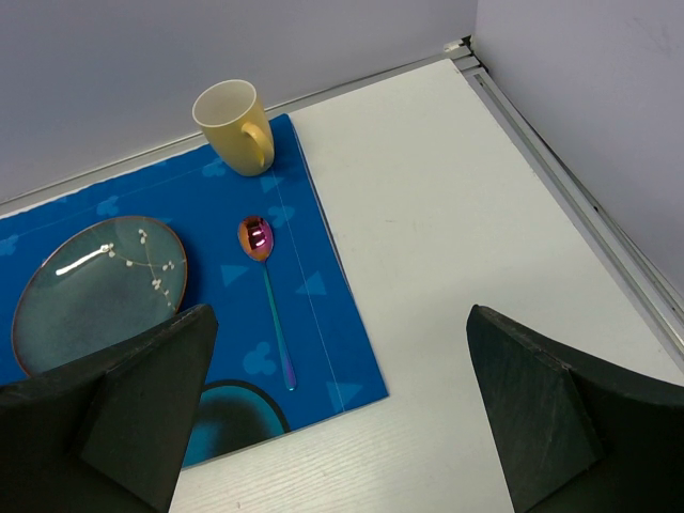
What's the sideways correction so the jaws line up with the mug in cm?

left 14.3

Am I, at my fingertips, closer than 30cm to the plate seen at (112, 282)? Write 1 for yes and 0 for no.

0

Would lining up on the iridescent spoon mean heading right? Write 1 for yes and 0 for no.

0

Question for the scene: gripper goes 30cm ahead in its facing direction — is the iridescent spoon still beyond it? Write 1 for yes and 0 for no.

0

